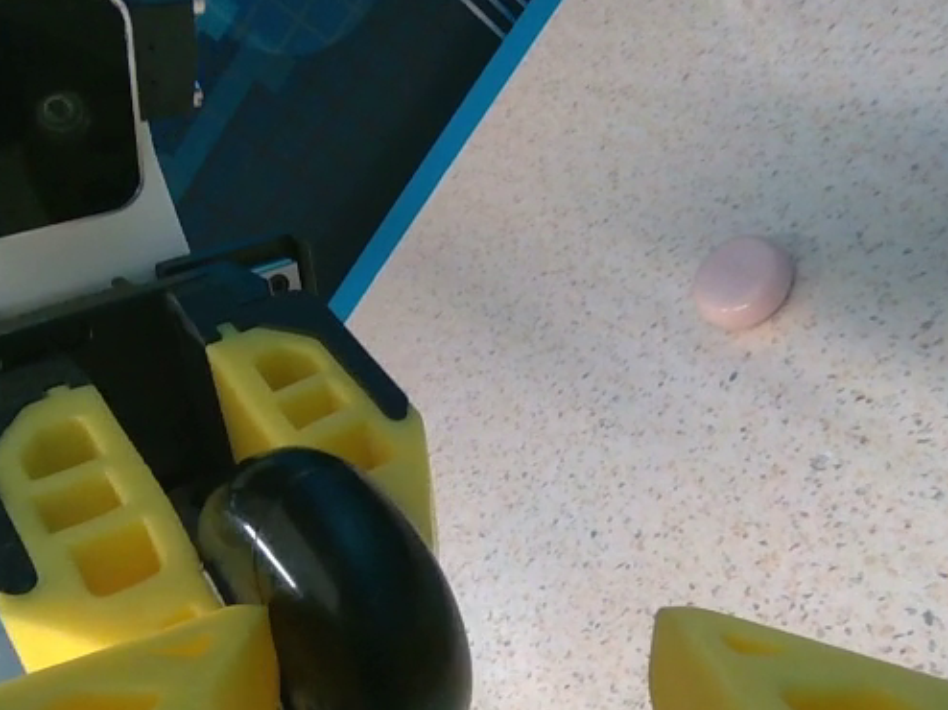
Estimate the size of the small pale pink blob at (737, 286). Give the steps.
Actual size ≈ 4.8 cm
Opposite edges: (705, 319), (778, 246)
Size in pixels = √((778 − 705)² + (319 − 246)²) = 103 px
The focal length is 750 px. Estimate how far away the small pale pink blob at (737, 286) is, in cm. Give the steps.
Distance from the camera = focal length × actual size ÷ size in pixels = 750 × 4.8 ÷ 103 = 35.0 cm
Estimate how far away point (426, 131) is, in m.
0.747
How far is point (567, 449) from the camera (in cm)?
42.5
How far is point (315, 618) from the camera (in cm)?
8.5
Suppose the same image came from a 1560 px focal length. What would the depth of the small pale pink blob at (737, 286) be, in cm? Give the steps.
Distance from the camera = focal length × actual size ÷ size in pixels = 1560 × 4.8 ÷ 103 = 72.7 cm
